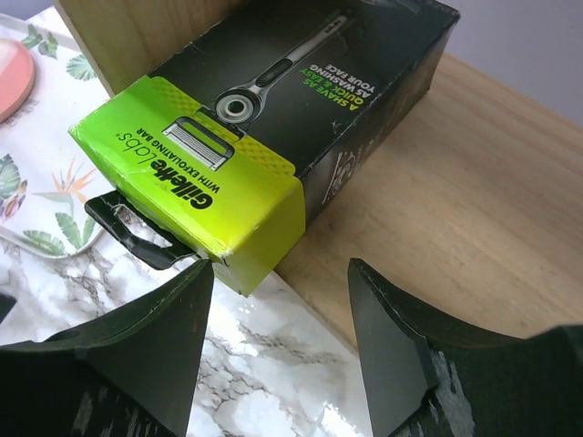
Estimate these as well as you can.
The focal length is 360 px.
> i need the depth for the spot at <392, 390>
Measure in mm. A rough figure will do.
83 millimetres
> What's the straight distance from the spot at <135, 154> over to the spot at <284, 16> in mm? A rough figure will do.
110 millimetres
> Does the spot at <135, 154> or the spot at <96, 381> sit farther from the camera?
the spot at <135, 154>
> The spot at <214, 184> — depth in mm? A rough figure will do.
138 millimetres
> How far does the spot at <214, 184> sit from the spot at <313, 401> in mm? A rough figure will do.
285 millimetres
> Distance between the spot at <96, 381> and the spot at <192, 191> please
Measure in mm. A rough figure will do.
85 millimetres
